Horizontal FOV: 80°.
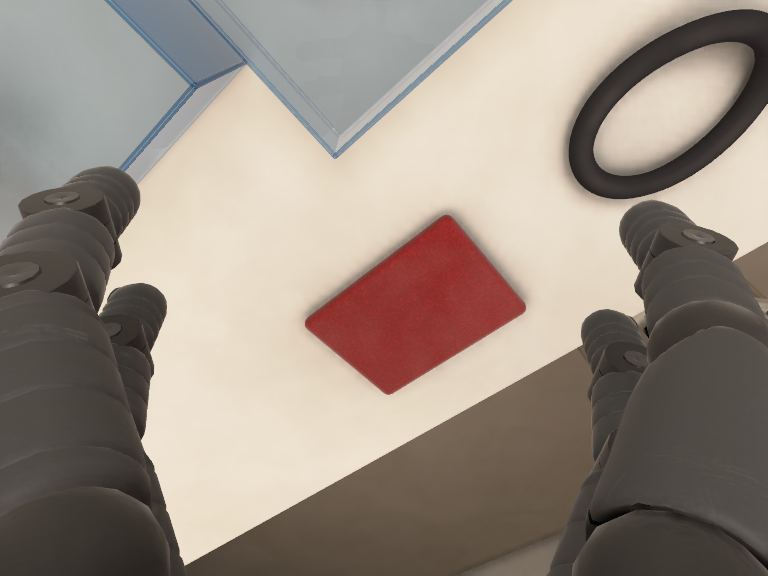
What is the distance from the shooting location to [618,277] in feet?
1.178

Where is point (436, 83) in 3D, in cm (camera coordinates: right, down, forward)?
(3.3, -12.7, 28.2)

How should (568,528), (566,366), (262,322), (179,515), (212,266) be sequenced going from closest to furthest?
(568,528) < (212,266) < (262,322) < (179,515) < (566,366)

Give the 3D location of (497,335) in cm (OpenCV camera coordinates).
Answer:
(9.8, 4.1, 39.0)

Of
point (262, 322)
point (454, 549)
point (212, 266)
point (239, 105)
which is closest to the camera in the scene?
point (239, 105)

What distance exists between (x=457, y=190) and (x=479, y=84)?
0.227 feet

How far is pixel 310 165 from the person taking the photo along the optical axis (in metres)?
0.310

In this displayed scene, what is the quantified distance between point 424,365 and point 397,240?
0.117 metres

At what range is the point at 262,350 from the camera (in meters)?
0.398

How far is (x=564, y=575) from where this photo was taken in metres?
0.077

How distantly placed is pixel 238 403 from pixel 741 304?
421mm

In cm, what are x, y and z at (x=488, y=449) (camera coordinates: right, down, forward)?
(39.2, 60.7, 170.4)

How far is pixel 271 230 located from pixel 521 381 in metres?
1.347

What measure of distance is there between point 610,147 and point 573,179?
30mm

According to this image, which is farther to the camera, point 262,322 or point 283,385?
point 283,385

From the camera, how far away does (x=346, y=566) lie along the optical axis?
2164mm

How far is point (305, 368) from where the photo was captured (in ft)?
1.344

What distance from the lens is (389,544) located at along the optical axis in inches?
81.10

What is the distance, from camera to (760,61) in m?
0.263

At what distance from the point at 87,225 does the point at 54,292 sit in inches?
1.13

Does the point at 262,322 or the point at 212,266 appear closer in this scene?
the point at 212,266

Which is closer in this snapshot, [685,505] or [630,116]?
[685,505]

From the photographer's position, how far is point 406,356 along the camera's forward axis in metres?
0.385
